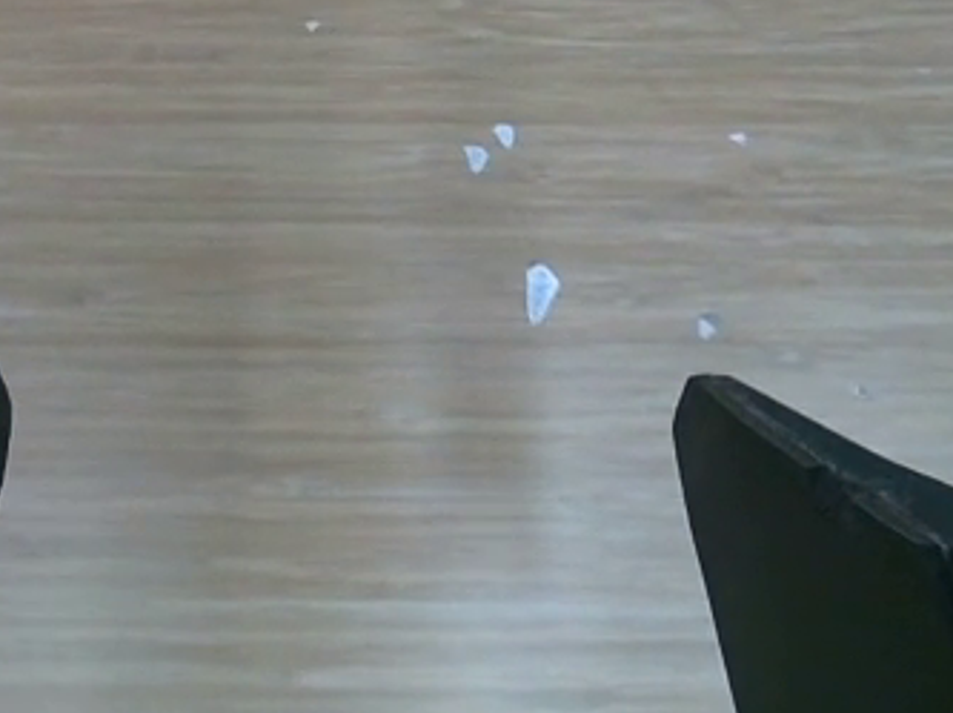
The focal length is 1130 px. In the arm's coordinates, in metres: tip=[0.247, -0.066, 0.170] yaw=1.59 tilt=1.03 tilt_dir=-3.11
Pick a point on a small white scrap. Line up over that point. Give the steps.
Small white scrap: pixel (542, 284)
Spot straight below the gripper: (365, 418)
Gap right in the picture ≈ 0.049 m
Gap up in the picture ≈ 0.036 m
Picture right, in the arm's axes = (cos(yaw), sin(yaw)) = (cos(1.59), sin(1.59)) = (-0.019, 1.000)
Picture up, in the arm's axes = (-sin(yaw), cos(yaw)) = (-1.000, -0.019)
Move = gap right * picture right + gap up * picture up = 0.049 * (-0.019, 1.000) + 0.036 * (-1.000, -0.019) = (-0.037, 0.048) m
Goal = tip + move = (0.247, -0.066) + (-0.037, 0.048) = (0.210, -0.018) m
Distance to move = sqrt((-0.037)^2 + 0.048^2) = 0.061 m
Lined up to begin with (within 0.02 m)? 0.061 >= 0.02, so no
